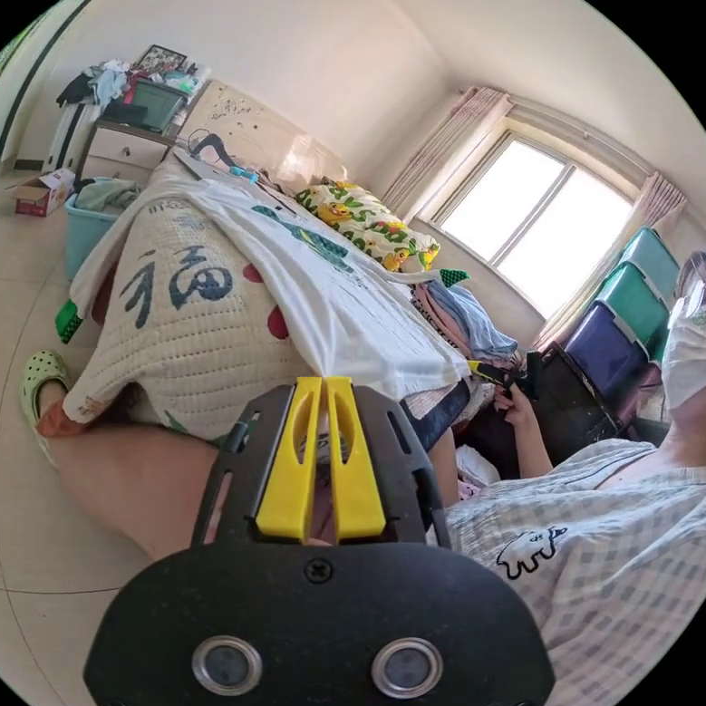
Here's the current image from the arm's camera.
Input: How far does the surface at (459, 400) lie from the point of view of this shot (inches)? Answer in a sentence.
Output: From the lens, the surface at (459, 400) is about 22.1 inches away.
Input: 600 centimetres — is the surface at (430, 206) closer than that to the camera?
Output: Yes
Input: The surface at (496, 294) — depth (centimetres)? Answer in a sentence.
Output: In camera coordinates, the surface at (496, 294) has a depth of 220.9 centimetres.
